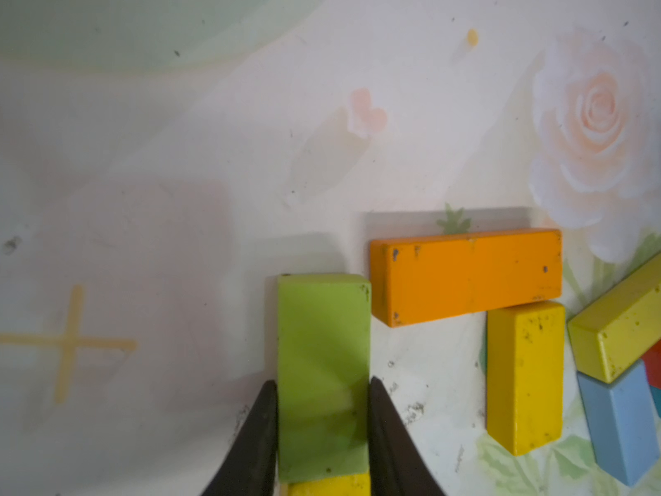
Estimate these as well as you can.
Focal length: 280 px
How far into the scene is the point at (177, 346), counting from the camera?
8.9 centimetres, roughly.
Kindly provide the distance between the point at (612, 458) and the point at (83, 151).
Best guess: 27.1 centimetres.
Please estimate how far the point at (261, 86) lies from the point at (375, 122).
That's roughly 4.3 centimetres.
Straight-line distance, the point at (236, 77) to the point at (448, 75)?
It comes to 8.4 centimetres.
